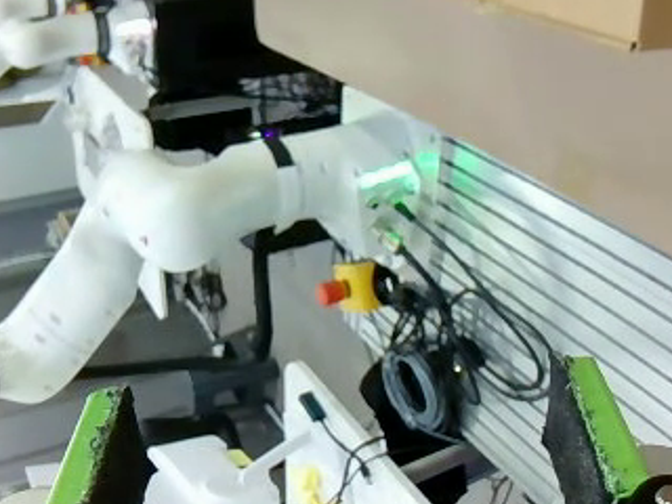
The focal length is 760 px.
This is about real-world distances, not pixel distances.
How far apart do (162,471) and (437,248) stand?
2.184ft

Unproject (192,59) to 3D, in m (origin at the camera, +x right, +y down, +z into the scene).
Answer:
(-0.381, -0.509, 1.963)

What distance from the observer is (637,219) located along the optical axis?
53.3 centimetres

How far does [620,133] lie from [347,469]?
723mm

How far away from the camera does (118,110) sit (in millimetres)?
2098

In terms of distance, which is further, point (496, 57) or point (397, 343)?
point (397, 343)

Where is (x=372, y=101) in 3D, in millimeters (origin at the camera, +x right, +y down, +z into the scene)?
(52, -208, 1046)

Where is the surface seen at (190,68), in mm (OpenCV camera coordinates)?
(-387, -487, 1968)

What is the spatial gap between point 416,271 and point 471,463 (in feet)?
2.046

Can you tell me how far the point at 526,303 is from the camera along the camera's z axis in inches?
34.56

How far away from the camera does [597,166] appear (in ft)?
1.833

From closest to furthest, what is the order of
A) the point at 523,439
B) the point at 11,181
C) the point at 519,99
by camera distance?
the point at 519,99 → the point at 523,439 → the point at 11,181

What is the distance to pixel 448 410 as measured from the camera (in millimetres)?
1038

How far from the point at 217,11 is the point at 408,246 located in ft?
3.871

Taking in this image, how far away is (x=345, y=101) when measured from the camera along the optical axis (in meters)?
1.105

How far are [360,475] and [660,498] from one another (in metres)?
1.047

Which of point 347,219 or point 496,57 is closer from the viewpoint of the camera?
point 496,57

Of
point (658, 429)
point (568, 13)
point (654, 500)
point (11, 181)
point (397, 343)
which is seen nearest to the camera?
point (654, 500)

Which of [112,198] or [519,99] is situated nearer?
[519,99]

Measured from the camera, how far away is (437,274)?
3.357 ft

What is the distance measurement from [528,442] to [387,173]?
1.270ft

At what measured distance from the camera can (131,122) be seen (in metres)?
2.009

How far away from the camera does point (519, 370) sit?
91.2 cm
